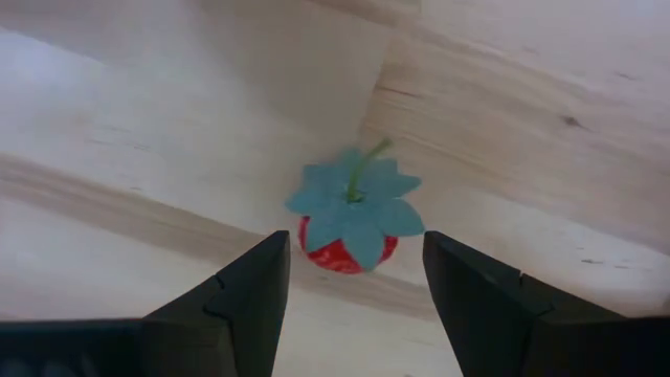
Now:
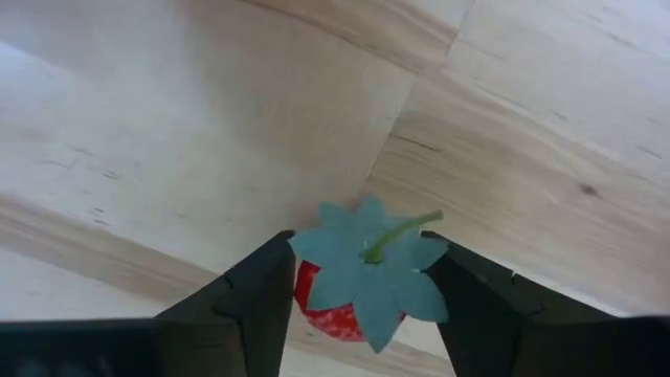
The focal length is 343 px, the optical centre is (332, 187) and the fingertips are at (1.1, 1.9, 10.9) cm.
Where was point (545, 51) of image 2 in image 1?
out of view
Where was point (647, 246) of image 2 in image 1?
[637, 172]
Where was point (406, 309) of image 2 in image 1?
[389, 232]
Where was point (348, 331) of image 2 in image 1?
[346, 263]
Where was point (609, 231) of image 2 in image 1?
[597, 160]
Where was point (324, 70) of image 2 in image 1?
[311, 35]
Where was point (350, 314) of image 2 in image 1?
[342, 248]
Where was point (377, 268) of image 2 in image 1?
[359, 205]
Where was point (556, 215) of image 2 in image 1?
[544, 150]
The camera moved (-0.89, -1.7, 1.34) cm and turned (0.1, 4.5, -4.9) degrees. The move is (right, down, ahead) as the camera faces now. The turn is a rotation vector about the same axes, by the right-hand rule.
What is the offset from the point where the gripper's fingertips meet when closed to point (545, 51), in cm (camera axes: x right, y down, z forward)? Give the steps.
In image 1: out of view, so can't triangulate
Estimated depth ≈ 9.9 cm
Right of the camera = (x − centre x) × depth / focal length = (545 − 332) × 9.9 / 343 = 6.1 cm
Down from the camera = (y − centre y) × depth / focal length = (51 − 187) × 9.9 / 343 = -3.9 cm
From the fingertips = (right, down, depth) − fingertips = (6.1, -3.9, 9.9) − (1.1, 1.9, 10.9) = (5.0, -5.8, -1.0) cm
Between the fingers? no
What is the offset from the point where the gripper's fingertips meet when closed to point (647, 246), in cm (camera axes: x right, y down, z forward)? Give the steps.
In image 1: (637, 172)
Lens distortion: small
Without the rotation = (637, 172) rotated by (-0.1, -4.5, 4.9) degrees = (592, 197)
Parallax in x = 592 − 647 = -55 px
Pixels from centre = 592 − 332 = 260 px
Depth = (focal length × move right − pixels from centre × move ahead) / parallax = (343 × (-0.89) − 260 × 1.34) / (-55) = (-305.27 − 348.4) / (-55) = -653.67 / (-55) = 11.9 cm
Right of the camera ≈ 11.1 cm
Down from the camera ≈ 2.1 cm
From the fingertips = (right, down, depth) − fingertips = (11.1, 2.1, 11.9) − (1.1, 1.9, 10.9) = (10.0, 0.2, 1.0) cm
Between the fingers? no
